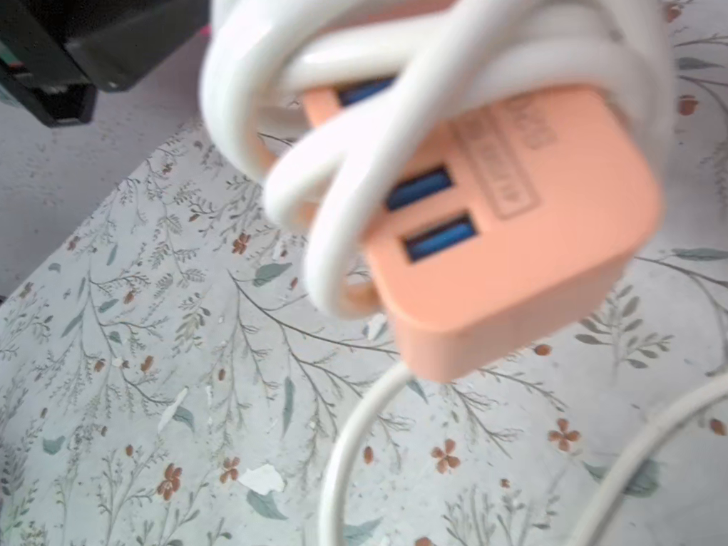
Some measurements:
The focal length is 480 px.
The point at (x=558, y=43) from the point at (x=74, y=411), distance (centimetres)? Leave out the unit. 42.5
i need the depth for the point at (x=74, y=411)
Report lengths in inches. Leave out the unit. 15.5
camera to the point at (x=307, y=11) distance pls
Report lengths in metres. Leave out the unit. 0.078
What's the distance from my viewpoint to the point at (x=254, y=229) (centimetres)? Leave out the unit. 39.2
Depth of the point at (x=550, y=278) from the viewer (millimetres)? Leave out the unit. 70
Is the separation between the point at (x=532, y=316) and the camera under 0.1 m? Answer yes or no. yes
